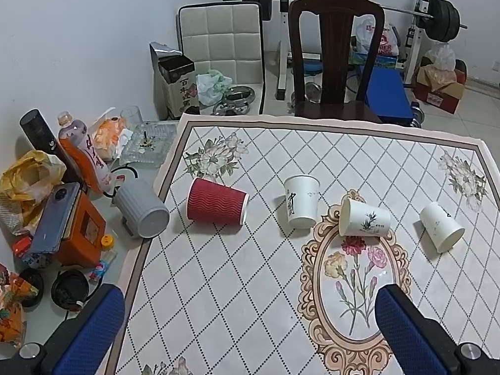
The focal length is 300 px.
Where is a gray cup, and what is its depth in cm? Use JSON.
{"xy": [144, 212], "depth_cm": 55.7}
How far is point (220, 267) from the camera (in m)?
0.563
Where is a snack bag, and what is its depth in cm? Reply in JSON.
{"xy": [1, 291], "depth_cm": 42.6}
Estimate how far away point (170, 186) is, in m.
0.692
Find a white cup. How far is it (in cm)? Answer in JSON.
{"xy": [445, 233], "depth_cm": 49.8}
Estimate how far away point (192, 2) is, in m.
1.444
